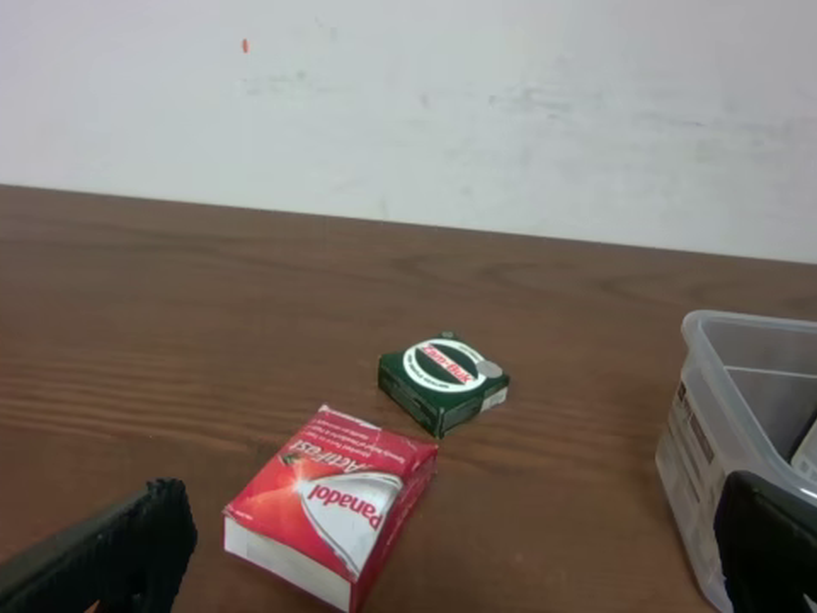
Find the true width of the dark green Zam-Buk ointment box at 443,382. 6.2 cm
I want to know how far the dark green Zam-Buk ointment box at 443,382 is from the red box at 319,513. 12.4 cm
distance from camera to the dark green Zam-Buk ointment box at 443,382? 34.7 cm
